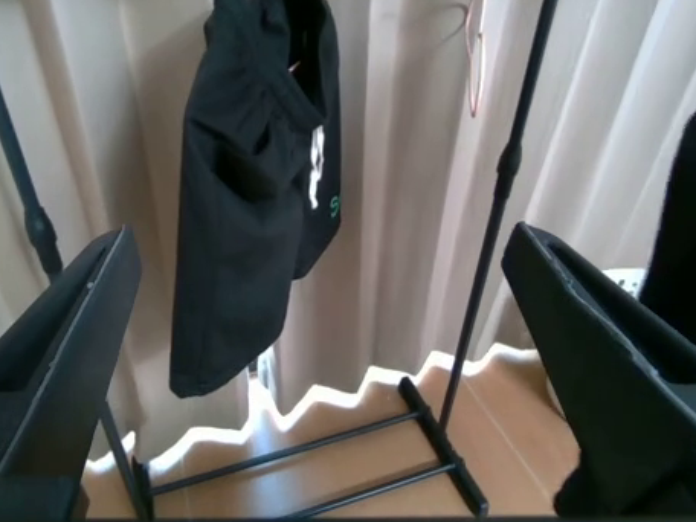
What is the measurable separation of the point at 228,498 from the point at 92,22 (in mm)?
1046

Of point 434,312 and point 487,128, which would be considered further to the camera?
point 434,312

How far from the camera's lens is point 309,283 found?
3.775 ft

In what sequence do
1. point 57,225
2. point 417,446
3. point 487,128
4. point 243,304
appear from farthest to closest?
point 417,446 → point 487,128 → point 57,225 → point 243,304

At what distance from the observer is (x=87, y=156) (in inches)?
28.48

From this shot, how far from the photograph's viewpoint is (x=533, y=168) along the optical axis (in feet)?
3.778

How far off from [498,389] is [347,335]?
52.6 cm

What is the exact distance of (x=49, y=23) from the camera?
0.611 metres

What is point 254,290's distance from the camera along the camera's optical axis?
25.94 inches

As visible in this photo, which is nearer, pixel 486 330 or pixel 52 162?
pixel 52 162

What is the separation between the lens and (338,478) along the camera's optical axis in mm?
1237

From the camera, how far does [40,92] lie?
2.252 ft

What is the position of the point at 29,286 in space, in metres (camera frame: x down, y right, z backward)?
(0.047, -0.597, -0.872)

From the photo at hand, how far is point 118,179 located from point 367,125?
448 millimetres

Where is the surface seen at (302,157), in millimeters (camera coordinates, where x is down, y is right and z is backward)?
(-138, -61, -665)

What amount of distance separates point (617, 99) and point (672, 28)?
6.08 inches

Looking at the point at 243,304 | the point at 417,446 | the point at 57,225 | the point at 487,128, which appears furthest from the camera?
the point at 417,446

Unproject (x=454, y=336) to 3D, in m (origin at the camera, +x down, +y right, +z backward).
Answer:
(0.219, 0.302, -1.497)

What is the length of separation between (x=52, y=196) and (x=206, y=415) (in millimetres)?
714

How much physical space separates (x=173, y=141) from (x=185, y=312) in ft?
1.256

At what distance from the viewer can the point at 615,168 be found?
1258 mm

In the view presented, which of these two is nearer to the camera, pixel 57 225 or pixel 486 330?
pixel 57 225

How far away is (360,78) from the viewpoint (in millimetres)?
865
